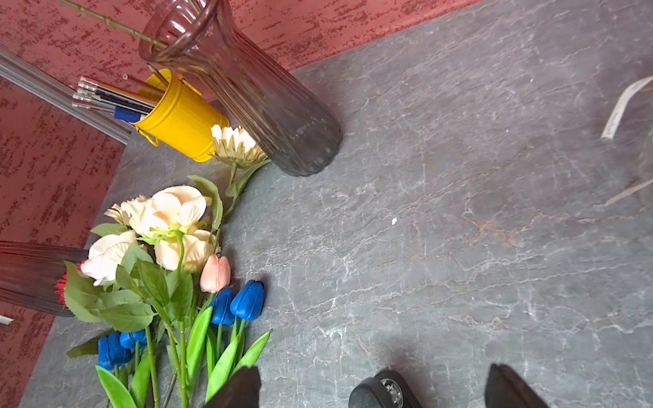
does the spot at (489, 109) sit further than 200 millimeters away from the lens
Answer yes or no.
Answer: Yes.
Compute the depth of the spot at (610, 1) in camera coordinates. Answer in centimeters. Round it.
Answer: 31 centimeters.
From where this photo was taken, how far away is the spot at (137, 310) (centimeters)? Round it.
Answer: 42 centimeters.
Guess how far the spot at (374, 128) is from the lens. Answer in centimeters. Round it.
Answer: 42 centimeters.
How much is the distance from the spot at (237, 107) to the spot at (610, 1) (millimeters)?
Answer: 415 millimeters.
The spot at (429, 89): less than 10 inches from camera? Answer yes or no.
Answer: No.
